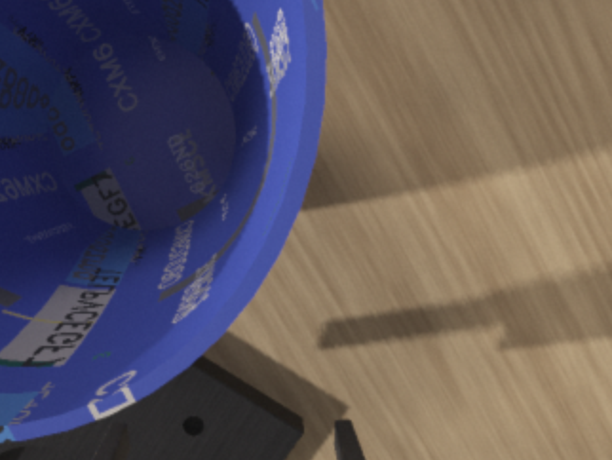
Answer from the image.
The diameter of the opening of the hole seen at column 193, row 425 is 7 mm.
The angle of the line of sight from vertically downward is 7 deg.
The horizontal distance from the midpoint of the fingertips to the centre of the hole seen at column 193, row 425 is 20 mm.
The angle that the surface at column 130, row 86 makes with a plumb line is 90 deg.
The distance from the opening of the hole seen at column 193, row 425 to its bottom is 6 mm.
